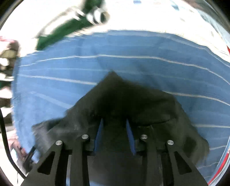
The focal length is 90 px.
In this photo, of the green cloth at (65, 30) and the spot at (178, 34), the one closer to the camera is the spot at (178, 34).
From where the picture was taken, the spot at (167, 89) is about 18.7 centimeters away.
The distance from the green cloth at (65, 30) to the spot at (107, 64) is 26.9 centimeters.
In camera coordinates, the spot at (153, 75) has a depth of 19.8 centimeters.
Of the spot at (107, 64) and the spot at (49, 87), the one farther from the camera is the spot at (49, 87).
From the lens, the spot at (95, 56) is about 23.6 centimeters away.
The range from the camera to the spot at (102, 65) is 23.0 centimeters.
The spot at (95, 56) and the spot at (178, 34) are 28.9 centimeters apart.
